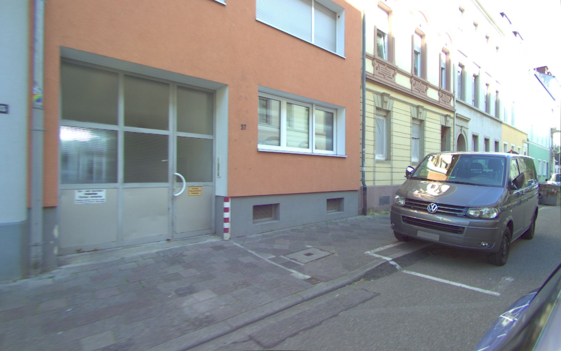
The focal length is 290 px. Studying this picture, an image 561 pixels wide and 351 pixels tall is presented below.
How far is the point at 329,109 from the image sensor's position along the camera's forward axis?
27.9 ft

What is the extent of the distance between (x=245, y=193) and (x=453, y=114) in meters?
12.5

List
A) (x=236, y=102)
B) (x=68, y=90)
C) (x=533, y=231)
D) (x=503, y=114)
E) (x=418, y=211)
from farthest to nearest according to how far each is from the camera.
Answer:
(x=503, y=114)
(x=68, y=90)
(x=533, y=231)
(x=236, y=102)
(x=418, y=211)

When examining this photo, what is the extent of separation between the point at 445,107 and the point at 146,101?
41.1 ft

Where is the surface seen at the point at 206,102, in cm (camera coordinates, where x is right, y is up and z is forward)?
(-164, 155, 672)

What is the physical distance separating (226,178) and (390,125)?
7046 mm

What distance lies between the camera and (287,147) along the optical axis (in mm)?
7384

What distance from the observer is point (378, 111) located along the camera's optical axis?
10.1m

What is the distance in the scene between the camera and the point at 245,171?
243 inches

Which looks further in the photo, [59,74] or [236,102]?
[236,102]

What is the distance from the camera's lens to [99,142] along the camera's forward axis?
15.9 ft

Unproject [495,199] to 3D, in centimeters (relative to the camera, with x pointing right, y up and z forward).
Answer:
(350, -43, 465)

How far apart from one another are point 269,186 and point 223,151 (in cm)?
131

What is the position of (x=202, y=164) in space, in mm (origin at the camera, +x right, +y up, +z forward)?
(-1735, 182, 6809)

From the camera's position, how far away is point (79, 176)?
4.79 m

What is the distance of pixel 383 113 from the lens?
10.3 m

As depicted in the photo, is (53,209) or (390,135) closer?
(53,209)

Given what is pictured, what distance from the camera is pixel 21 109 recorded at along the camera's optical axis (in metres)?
3.90

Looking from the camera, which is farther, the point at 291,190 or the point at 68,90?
the point at 68,90

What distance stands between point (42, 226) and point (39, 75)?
6.36 feet

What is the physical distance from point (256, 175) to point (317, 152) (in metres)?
2.10

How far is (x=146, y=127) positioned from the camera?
531 centimetres

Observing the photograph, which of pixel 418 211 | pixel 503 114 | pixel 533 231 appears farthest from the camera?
pixel 503 114
